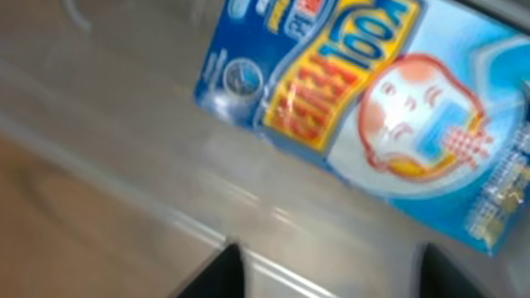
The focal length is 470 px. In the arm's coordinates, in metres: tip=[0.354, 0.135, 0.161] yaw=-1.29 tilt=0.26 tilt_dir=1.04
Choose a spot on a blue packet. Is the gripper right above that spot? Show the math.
Blue packet: at (382, 79)
Going straight down, the gripper lands at: (384, 114)
Gap right in the image: about -0.001 m
Gap up in the image: about 0.017 m
Image right, in the arm's axes = (cos(yaw), sin(yaw)) = (cos(-1.29), sin(-1.29)) = (0.277, -0.961)
Image up, in the arm's axes = (-sin(yaw), cos(yaw)) = (0.961, 0.277)
Move = gap right * image right + gap up * image up = -0.001 * (0.277, -0.961) + 0.017 * (0.961, 0.277) = (0.016, 0.006) m
Goal = tip + move = (0.354, 0.135) + (0.016, 0.006) = (0.370, 0.141) m
Length of the move = sqrt(0.016^2 + 0.006^2) = 0.017 m
Lined up (within 0.02 m)? 0.017 < 0.02, so yes
